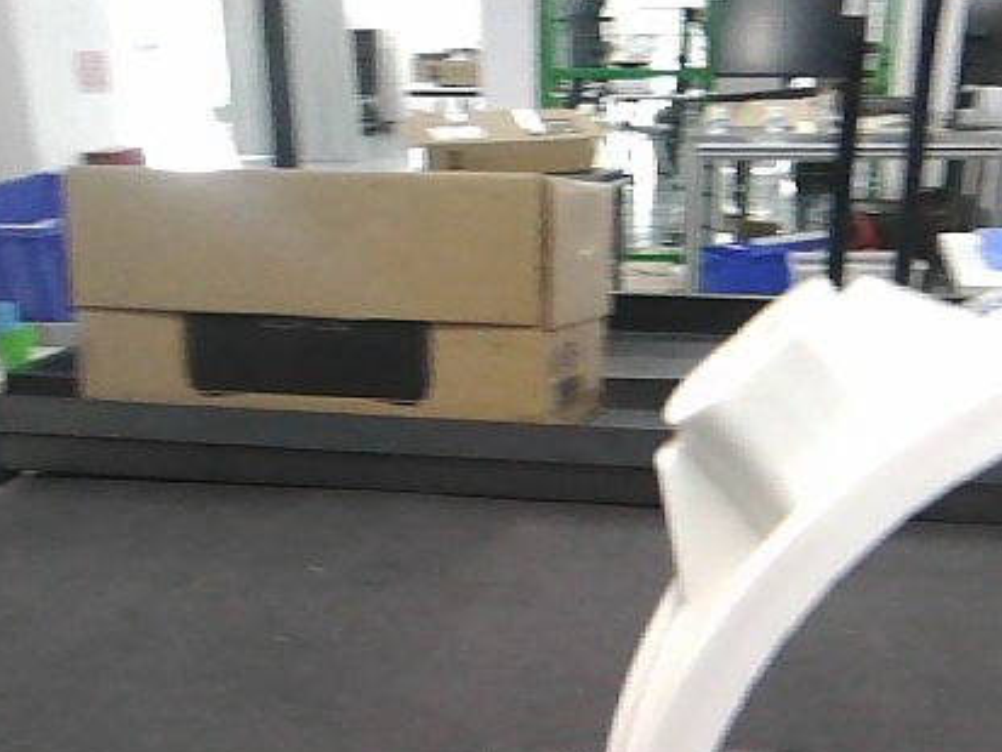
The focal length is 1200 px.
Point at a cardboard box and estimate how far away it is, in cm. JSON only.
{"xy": [479, 372], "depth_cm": 108.6}
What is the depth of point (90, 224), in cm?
110.5
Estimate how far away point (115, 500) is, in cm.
111.9
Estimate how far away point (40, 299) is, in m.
1.752
